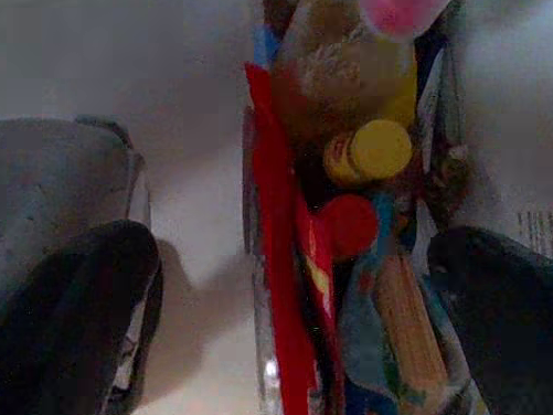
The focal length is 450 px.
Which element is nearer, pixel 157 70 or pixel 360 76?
pixel 360 76

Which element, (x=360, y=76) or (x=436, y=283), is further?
(x=360, y=76)

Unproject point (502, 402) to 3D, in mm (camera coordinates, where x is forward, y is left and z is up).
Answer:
(81, -39, -34)

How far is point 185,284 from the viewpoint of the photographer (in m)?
0.567

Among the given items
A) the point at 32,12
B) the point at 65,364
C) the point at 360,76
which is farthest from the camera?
the point at 32,12

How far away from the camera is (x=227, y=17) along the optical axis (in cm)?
52.2

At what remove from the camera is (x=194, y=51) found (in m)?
0.520

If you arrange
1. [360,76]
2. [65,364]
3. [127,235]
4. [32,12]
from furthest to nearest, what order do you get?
[32,12], [360,76], [127,235], [65,364]

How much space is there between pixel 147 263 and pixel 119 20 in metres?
0.489

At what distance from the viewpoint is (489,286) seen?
0.083m

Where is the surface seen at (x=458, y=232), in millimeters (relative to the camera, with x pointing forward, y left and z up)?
(97, -39, -5)

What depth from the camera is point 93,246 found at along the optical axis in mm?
79

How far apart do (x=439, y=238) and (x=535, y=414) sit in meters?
0.039

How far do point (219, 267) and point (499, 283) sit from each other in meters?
0.513

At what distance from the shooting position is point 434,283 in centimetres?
10.4

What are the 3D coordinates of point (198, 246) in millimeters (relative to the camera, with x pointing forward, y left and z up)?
(574, 101, -50)

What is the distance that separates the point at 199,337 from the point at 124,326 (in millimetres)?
518

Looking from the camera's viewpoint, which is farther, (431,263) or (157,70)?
(157,70)

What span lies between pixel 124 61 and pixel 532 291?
0.520 meters

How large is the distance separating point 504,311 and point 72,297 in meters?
0.071

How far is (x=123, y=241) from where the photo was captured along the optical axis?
8.7 cm

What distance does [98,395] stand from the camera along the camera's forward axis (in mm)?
74

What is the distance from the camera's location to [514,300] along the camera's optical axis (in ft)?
0.251
